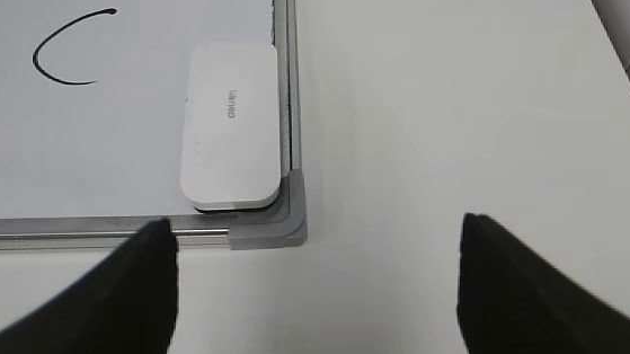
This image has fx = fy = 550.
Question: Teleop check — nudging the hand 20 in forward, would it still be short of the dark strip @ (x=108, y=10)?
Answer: No

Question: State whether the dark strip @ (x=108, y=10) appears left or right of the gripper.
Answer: Left

